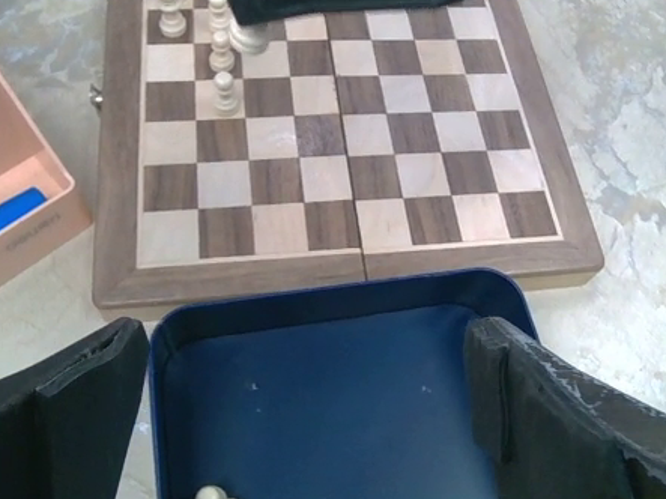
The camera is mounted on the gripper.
What is the Euclidean distance from the gripper fingertips to the dark blue tray located at 313,402 in cm? A rough figure will do.
=> 20 centimeters
Suppose you drive the end effector forward by 40 centimeters. Would you still come up short of the board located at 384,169? (yes/no)
=> no
Compute the lateral displacement of the board from the center of the fingertips. Use cm. A rough figure will do.
=> right: 3 centimeters
